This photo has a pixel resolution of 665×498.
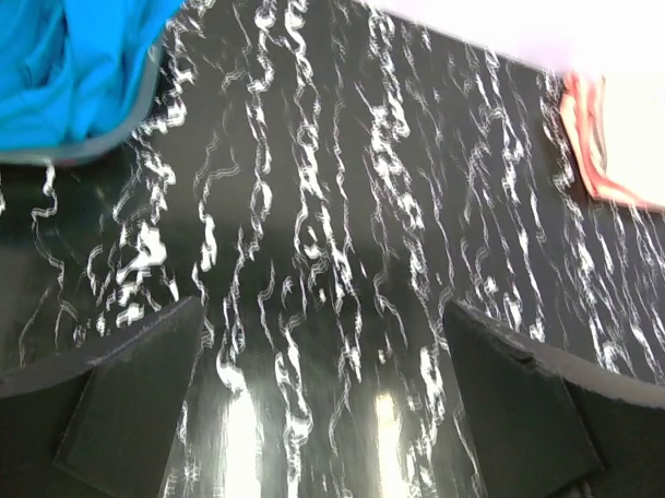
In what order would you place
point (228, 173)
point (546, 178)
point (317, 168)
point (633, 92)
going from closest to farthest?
point (228, 173) < point (317, 168) < point (546, 178) < point (633, 92)

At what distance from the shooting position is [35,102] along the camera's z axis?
27.7cm

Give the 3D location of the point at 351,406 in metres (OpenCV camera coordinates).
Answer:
(0.018, 0.155, 0.418)

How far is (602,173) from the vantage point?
0.661 meters

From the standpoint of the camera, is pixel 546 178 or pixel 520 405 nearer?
pixel 520 405

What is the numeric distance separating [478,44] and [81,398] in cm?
77.7

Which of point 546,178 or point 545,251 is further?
point 546,178

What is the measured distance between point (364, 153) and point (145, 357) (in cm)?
45.7

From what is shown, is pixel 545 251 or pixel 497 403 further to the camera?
pixel 545 251

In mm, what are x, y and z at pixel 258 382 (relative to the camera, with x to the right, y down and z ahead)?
(-68, 123, 389)

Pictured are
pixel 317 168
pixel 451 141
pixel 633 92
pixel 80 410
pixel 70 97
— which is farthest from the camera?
pixel 633 92

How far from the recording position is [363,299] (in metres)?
0.461

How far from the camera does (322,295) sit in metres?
0.443

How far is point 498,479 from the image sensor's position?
0.105 metres

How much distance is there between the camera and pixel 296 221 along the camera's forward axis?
1.504ft

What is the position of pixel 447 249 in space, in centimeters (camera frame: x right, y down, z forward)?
(14.3, 0.1, 53.3)

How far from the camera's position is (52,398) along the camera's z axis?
6.7cm

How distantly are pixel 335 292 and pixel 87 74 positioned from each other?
0.948 feet

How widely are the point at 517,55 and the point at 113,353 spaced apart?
0.811m

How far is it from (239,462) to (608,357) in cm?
52.3

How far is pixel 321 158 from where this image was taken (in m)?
0.498

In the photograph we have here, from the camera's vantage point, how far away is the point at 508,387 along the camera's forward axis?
10.0cm

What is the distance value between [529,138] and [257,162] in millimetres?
458
